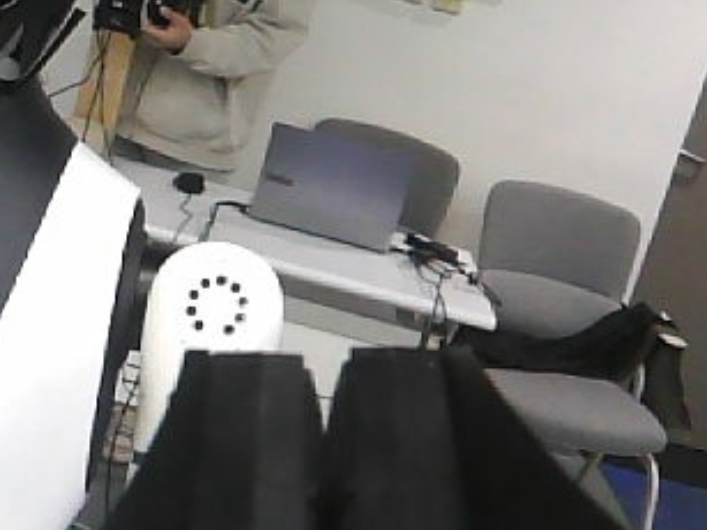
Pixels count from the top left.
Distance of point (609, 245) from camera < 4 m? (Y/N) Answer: Y
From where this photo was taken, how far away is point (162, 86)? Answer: Approximately 260.1 cm
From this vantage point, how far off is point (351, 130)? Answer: Approximately 336.9 cm
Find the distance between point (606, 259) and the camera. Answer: Approximately 321.6 cm
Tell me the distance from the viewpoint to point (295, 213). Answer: Approximately 242.8 cm
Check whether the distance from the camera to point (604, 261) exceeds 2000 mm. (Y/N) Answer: Y
